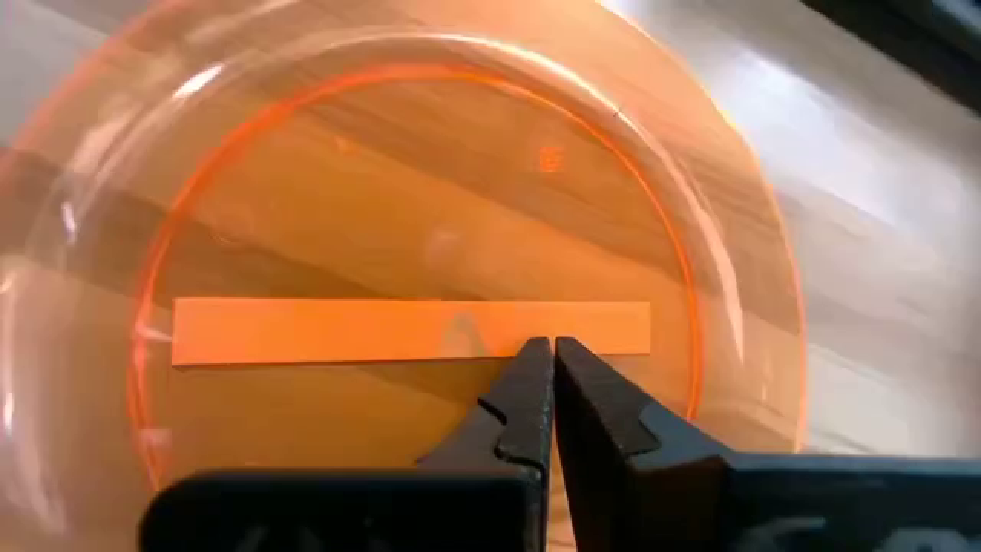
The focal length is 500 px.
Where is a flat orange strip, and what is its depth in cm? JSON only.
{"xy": [307, 331], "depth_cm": 8.9}
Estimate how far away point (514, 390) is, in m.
0.079
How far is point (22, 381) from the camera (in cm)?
7.1
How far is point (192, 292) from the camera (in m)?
0.082
